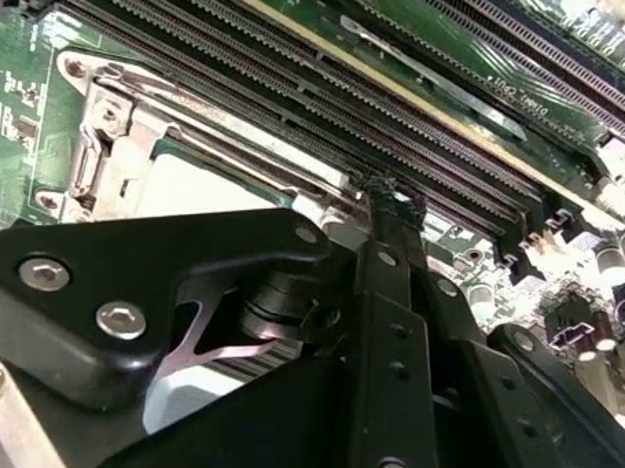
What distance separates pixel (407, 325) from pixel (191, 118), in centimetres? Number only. 8.8
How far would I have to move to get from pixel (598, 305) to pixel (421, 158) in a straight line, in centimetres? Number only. 8.5
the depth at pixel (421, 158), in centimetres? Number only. 14.4
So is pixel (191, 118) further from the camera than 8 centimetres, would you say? yes
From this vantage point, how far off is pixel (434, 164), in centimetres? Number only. 14.6
